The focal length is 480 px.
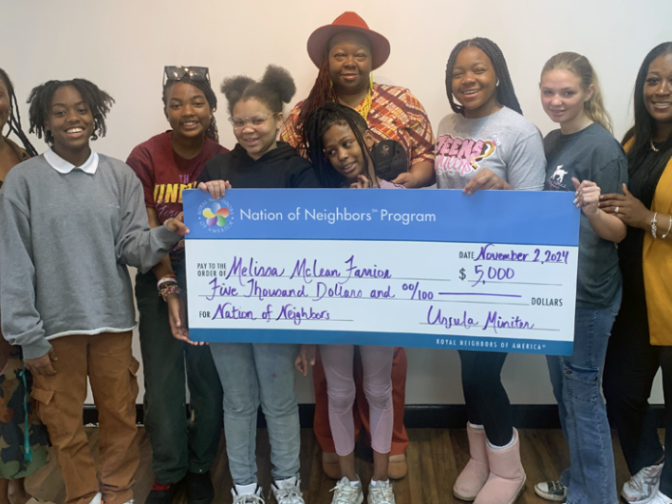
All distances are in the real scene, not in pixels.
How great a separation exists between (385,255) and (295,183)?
1.21ft

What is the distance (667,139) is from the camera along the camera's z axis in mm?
1526

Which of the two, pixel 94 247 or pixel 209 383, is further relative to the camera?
pixel 209 383

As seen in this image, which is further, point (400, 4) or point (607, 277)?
point (400, 4)

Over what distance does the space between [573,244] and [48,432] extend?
183 cm

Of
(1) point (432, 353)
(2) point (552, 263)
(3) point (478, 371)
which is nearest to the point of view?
(2) point (552, 263)

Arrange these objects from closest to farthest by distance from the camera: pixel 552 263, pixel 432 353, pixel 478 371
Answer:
pixel 552 263, pixel 478 371, pixel 432 353

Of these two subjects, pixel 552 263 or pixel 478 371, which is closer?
pixel 552 263

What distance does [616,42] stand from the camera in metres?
1.99

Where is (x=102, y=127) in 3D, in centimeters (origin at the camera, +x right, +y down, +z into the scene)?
(-79, -42, 165)

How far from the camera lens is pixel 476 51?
1.51 m

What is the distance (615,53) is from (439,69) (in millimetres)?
723

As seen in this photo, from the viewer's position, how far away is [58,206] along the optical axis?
1496 millimetres

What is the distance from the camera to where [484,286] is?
1.50m

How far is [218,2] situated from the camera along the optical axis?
6.69 ft

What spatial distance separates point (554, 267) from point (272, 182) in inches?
35.6

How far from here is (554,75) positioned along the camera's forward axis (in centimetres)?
151

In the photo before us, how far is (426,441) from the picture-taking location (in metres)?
2.21

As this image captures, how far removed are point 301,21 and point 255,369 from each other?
56.3 inches

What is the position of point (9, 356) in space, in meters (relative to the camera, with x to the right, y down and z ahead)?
(-1.10, 0.35, 1.64)

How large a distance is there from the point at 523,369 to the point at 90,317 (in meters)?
1.85

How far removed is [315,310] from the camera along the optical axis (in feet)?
5.15

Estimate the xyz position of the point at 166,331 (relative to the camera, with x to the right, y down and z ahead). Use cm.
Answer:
(-62, 29, 176)
